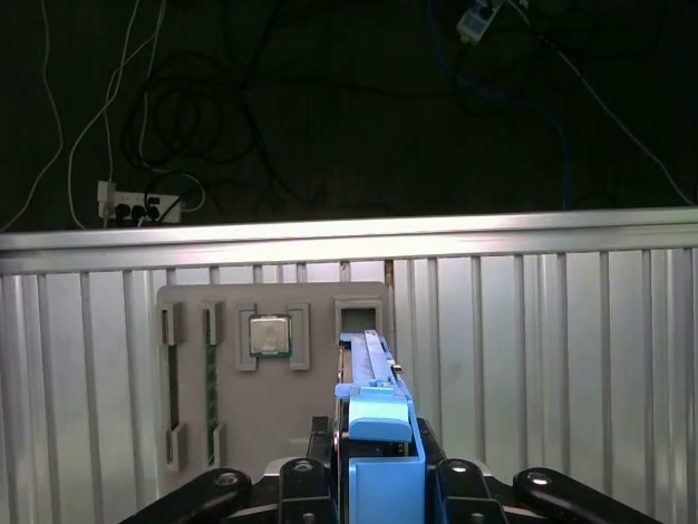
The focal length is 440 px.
**Depth estimate for pixel <493, 170>, please.**
~124.5 cm

**Which one is closer to the lens, pixel <302, 487> or pixel <498, 400>, in this image?**
pixel <302, 487>

**From pixel <668, 493>, how far is pixel <677, 277>?**
~20.5 cm

**Has pixel <677, 277> got more than 100 cm of space between it and the camera?**
no

**whats closer to the camera pixel <646, 149> or pixel <668, 493>**
pixel <668, 493>

**Depth of pixel <113, 196> from the viewer?**
~122.3 cm

